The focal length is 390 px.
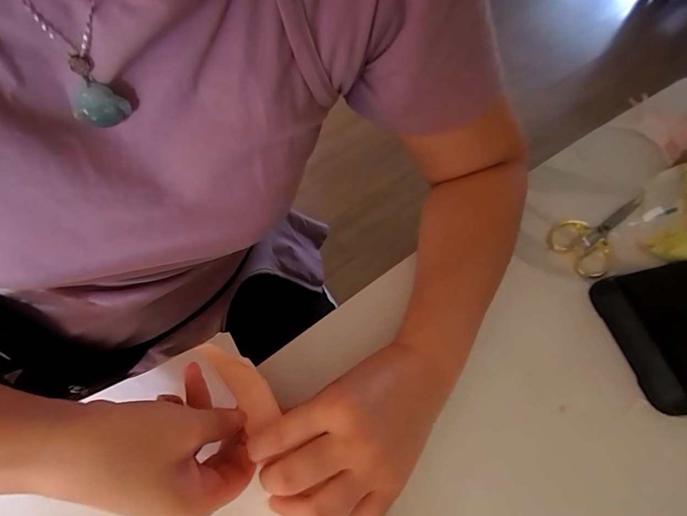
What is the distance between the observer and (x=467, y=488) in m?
0.367

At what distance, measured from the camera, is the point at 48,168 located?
0.199 meters

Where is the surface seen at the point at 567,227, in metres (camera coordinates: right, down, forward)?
(0.238, -0.033, 0.427)

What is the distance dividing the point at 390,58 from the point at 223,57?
11.0 cm

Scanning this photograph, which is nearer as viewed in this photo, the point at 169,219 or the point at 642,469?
the point at 169,219

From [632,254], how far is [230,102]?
1.412 ft

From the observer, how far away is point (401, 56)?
255mm

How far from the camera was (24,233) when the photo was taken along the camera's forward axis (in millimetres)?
207

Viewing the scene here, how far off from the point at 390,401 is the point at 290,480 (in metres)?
0.073

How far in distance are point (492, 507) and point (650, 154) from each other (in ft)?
1.442

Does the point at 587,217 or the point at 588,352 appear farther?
the point at 587,217

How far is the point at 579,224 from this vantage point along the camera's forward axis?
0.425 meters

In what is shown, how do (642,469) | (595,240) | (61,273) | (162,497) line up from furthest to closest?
(595,240), (642,469), (61,273), (162,497)

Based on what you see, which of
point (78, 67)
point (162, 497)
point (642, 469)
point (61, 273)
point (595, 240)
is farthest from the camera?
point (595, 240)

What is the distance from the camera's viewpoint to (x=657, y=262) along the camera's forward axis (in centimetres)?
40.8

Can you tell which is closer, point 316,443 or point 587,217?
point 316,443

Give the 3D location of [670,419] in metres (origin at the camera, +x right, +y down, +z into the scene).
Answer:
(0.263, 0.130, 0.329)

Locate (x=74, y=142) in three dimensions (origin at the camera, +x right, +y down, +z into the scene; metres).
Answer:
(-0.144, -0.062, 0.205)

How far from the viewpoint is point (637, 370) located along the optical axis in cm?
35.0

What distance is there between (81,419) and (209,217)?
136 millimetres

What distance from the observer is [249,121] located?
23.7 centimetres

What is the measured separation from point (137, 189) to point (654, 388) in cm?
42.3

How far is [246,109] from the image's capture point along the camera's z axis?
0.232 m
